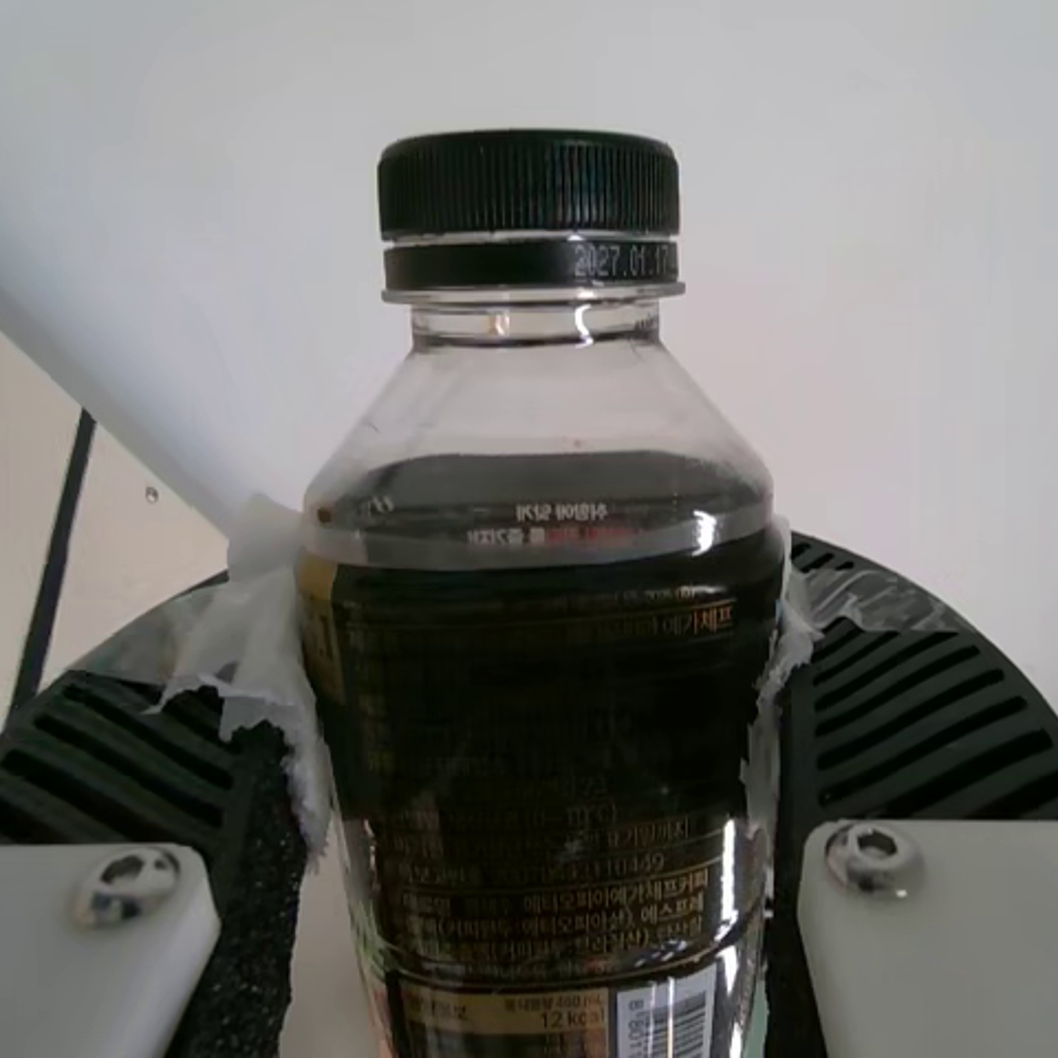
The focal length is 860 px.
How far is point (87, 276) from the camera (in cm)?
59.1
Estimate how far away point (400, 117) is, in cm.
50.6
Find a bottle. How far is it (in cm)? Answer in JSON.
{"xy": [538, 571], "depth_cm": 8.6}
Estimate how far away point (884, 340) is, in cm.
65.8
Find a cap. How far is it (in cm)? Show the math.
Location: (583, 203)
Edges: (527, 132), (531, 286)
Size in pixels = sqrt((531 - 527)^2 + (286 - 132)^2) = 154 px
Real size ≈ 1.6 cm
Distance from the camera = focal length * real size / size in pixels = 860 * 1.6 / 154 = 8.9 cm
